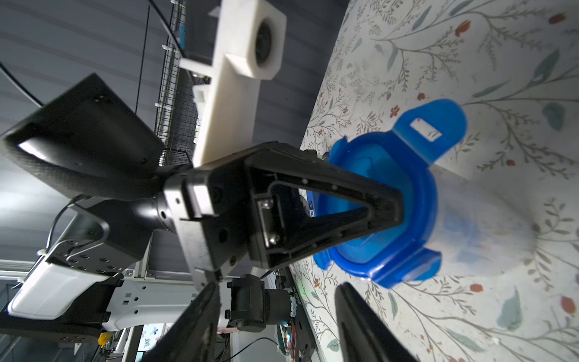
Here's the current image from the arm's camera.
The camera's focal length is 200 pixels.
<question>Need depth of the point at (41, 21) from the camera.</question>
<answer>~16.7 inches</answer>
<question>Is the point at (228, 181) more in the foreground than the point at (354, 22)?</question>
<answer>yes</answer>
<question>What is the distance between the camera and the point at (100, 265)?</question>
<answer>~6.8 inches</answer>
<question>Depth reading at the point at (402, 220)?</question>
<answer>~3.8 inches</answer>
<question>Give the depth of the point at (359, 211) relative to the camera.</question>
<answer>~4.3 inches</answer>
